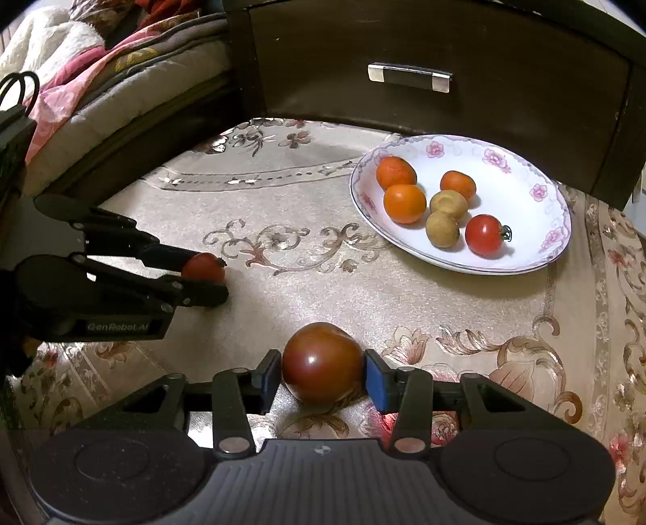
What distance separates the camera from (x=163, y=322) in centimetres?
14.2

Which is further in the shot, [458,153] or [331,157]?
[331,157]

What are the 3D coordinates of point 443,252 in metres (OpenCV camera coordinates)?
(0.083, -0.023, 0.198)

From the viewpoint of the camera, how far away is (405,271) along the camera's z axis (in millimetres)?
204

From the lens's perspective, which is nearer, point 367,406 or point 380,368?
point 380,368

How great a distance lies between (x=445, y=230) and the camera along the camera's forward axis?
188 millimetres

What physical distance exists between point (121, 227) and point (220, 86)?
1.158 feet

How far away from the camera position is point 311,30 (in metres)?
0.26

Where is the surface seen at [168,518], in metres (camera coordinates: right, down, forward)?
(-0.026, 0.038, 0.032)

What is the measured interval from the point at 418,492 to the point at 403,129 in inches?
13.97

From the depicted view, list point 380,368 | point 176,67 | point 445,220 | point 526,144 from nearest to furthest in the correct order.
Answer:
point 380,368
point 445,220
point 526,144
point 176,67

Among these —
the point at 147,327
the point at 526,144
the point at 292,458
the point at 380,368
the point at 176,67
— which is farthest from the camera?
the point at 176,67

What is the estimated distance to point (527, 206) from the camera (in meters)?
0.21

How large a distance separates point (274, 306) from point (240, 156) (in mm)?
236

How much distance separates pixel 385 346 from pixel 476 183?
182mm

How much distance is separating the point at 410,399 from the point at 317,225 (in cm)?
19.0

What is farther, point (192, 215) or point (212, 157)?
point (212, 157)

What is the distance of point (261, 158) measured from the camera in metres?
0.33

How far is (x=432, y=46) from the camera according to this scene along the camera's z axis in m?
0.21

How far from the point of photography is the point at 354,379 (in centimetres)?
12.2

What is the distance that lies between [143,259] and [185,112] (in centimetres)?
30.5

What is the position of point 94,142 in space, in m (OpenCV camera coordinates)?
(-0.280, -0.172, 0.251)

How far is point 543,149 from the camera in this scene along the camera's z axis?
0.23 m
